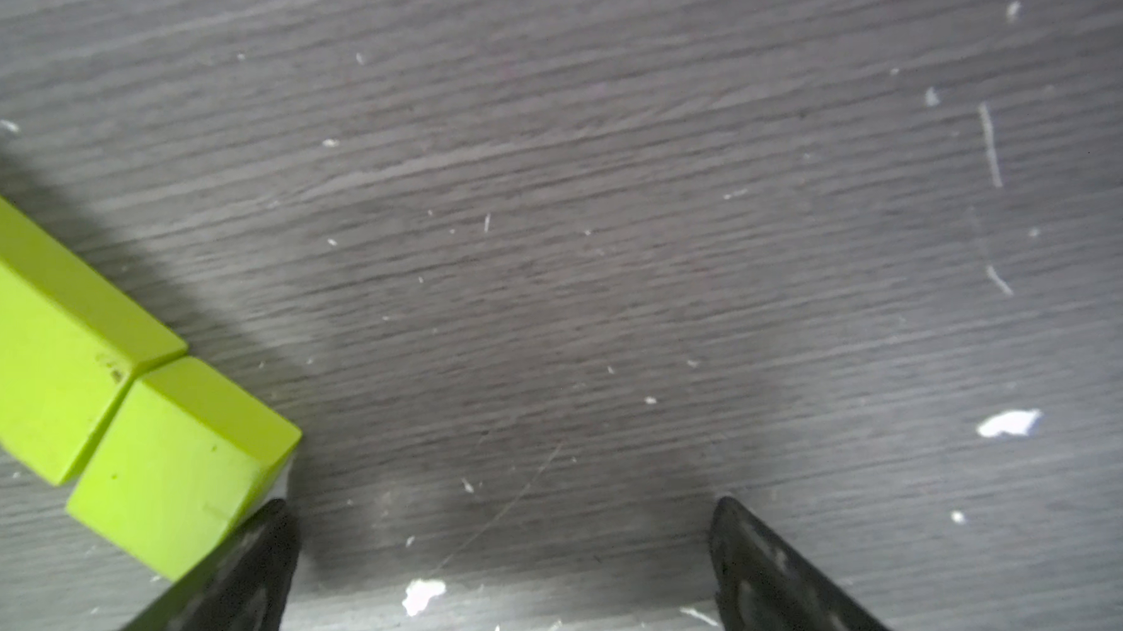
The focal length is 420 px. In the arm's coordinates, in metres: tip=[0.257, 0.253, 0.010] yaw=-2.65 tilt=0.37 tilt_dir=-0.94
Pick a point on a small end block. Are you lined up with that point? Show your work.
Small end block: pixel (181, 464)
Where the gripper would land: (514, 517)
Gap right in the picture: about -0.061 m
Gap up in the picture: about 0.019 m
Picture right, in the arm's axes = (cos(yaw), sin(yaw)) = (cos(-2.65), sin(-2.65)) = (-0.882, -0.472)
Picture up, in the arm's axes = (-sin(yaw), cos(yaw)) = (0.472, -0.882)
Move = gap right * picture right + gap up * picture up = -0.061 * (-0.882, -0.472) + 0.019 * (0.472, -0.882) = (0.063, 0.012) m
New position = tip + move = (0.257, 0.253) + (0.063, 0.012) = (0.320, 0.265) m
Distance to move = sqrt(0.063^2 + 0.012^2) = 0.064 m
Lined up (within 0.02 m)? 0.064 >= 0.02, so no
